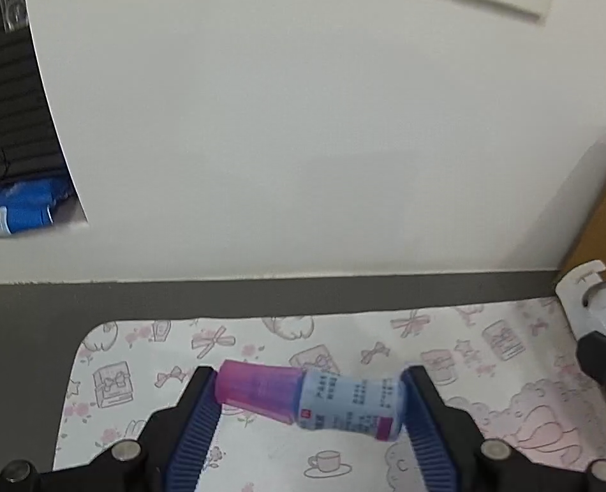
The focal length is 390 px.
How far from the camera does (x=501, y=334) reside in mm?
362

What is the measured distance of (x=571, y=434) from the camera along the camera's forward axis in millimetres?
274

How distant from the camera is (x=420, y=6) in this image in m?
0.23

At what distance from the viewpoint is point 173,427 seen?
81 mm

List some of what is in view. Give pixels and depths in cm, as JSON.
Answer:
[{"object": "small bottle", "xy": [312, 399], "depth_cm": 10.1}]

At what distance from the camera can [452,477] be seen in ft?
0.21

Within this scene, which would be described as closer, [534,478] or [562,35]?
[534,478]

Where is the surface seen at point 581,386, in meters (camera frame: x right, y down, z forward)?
(0.289, 0.140, 0.311)

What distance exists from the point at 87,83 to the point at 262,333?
26.6cm

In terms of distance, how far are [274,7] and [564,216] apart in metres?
0.36

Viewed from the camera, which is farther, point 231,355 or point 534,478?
point 231,355

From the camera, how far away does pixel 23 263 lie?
1.205 feet

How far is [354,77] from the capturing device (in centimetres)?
26.5

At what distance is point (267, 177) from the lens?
323mm

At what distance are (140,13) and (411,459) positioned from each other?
1.273ft

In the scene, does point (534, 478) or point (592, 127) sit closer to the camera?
point (534, 478)

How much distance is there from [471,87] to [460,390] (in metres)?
0.26

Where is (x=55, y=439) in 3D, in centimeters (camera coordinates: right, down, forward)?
(-22.2, 16.6, 26.5)
